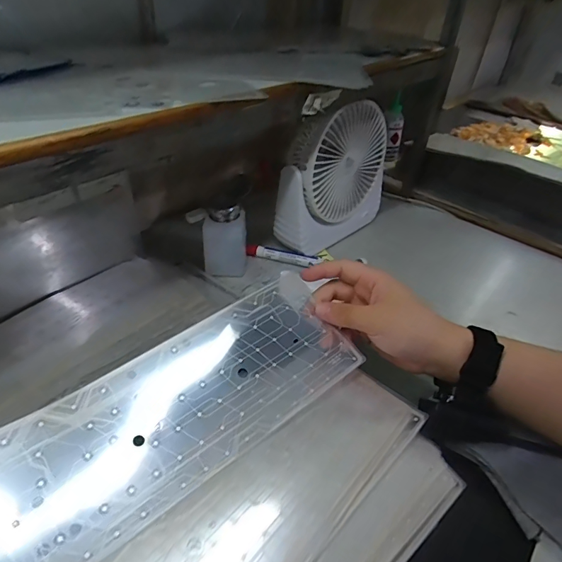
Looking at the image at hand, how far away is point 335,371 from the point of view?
1.172ft

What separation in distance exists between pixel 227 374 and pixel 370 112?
0.401 metres

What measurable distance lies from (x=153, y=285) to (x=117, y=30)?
13.63 inches

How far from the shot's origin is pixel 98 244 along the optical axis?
50.2 centimetres

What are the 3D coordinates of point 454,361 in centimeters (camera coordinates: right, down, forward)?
(15.5, 7.1, 35.1)

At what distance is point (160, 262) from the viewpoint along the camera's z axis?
0.550m

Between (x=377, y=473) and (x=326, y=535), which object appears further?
(x=377, y=473)

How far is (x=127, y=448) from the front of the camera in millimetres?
292

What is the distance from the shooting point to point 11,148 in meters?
0.228

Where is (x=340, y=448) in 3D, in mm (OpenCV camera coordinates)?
(49, 136, 320)

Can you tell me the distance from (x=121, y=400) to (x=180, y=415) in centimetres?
4.7

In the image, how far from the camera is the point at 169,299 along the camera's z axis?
463 millimetres

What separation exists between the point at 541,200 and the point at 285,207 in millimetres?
454

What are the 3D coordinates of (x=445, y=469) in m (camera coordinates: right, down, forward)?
(0.139, 0.159, 0.332)

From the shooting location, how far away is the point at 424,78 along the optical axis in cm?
66.6

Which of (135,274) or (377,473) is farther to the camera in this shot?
(135,274)

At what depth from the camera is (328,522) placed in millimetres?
282

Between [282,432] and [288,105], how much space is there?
298 mm

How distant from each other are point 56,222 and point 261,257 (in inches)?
10.42

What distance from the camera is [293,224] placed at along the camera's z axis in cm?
55.8

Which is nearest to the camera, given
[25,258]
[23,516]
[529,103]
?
[23,516]

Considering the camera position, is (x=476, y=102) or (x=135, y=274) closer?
(x=135, y=274)

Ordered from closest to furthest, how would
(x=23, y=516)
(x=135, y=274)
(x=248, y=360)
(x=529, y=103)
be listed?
(x=23, y=516) < (x=248, y=360) < (x=135, y=274) < (x=529, y=103)
